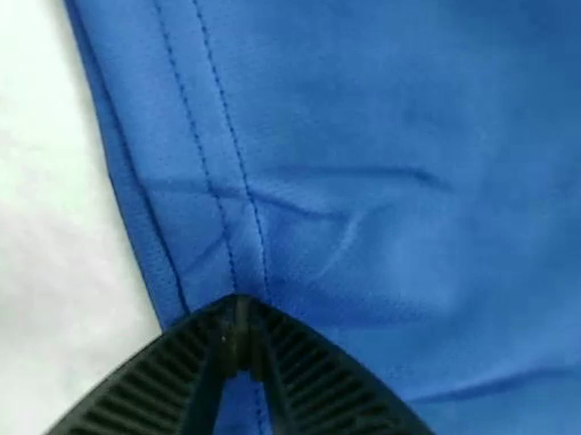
the spot at column 303, row 379 z distance from camera - 0.090 m
depth to the spot at column 430, row 241 - 0.121 m
est. distance the spot at column 301, row 37 to the spot at column 430, row 241 - 0.054 m
distance from camera to the spot at column 280, row 171 - 0.114 m
camera depth of the spot at column 279, row 109 - 0.112 m
